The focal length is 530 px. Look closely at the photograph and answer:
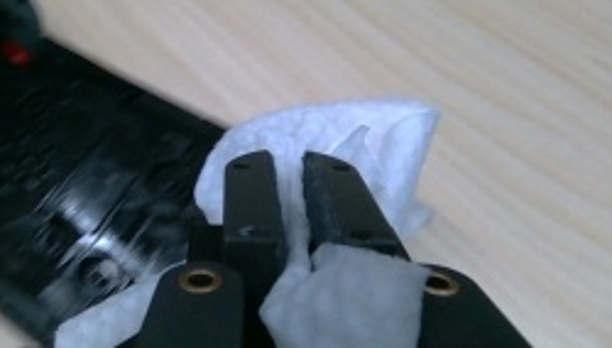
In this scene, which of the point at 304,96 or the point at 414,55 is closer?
the point at 304,96

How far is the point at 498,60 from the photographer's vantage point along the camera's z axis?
0.732ft

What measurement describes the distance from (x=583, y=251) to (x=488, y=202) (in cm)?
3.1

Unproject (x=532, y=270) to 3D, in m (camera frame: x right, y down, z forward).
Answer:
(0.067, 0.029, 0.172)

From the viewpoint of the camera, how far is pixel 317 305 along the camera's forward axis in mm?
67

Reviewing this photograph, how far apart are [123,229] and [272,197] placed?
0.036 m

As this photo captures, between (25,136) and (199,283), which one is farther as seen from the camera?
(25,136)

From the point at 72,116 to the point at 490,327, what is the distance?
0.112 metres

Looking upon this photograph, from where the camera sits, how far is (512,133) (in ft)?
0.664

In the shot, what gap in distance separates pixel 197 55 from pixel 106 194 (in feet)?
0.303

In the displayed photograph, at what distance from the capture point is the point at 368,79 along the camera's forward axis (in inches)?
8.12

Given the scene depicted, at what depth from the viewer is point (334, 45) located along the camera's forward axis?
0.701 feet

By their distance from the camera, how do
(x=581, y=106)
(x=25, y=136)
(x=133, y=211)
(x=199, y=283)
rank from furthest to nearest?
1. (x=581, y=106)
2. (x=25, y=136)
3. (x=133, y=211)
4. (x=199, y=283)

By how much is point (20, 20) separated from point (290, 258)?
124mm

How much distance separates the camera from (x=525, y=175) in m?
0.192

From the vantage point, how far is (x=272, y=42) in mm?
209

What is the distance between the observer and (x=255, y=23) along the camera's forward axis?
214 millimetres

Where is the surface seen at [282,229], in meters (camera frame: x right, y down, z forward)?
(-0.004, 0.008, 0.079)

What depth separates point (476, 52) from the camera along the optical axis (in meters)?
0.224

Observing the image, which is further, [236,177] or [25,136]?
[25,136]

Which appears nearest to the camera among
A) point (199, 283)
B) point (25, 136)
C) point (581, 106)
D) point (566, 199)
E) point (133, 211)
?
point (199, 283)

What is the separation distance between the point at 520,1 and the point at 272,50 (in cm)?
11.8

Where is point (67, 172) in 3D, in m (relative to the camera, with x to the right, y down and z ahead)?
(-0.059, 0.000, 0.125)
